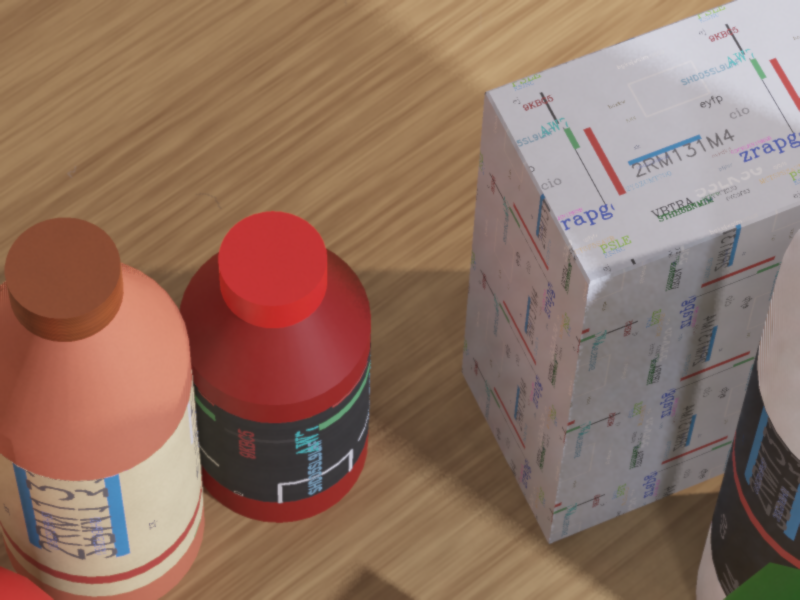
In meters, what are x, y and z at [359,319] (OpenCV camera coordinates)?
(-0.012, 0.006, 0.861)

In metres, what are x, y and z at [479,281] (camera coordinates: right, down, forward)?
(0.023, -0.005, 0.885)

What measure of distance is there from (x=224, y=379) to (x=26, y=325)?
84 mm

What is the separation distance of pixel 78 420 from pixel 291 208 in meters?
0.190

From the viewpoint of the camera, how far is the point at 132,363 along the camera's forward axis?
0.804m

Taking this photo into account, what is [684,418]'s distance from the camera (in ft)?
2.894

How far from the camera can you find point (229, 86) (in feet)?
3.276

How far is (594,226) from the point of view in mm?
785

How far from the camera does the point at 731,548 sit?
85.0cm

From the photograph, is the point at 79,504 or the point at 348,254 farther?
the point at 348,254

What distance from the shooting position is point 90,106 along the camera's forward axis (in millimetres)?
994

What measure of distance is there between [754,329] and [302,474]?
0.471ft

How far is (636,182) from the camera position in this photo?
79.2cm

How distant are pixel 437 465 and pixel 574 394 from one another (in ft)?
0.363

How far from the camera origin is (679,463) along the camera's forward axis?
911 millimetres

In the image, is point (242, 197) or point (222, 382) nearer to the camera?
point (222, 382)

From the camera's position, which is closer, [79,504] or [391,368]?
[79,504]

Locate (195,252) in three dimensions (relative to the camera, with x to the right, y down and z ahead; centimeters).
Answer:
(-6.5, -1.5, 96.8)

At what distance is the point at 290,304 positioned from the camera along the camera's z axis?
82.8 centimetres

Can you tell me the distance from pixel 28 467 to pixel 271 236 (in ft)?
0.302
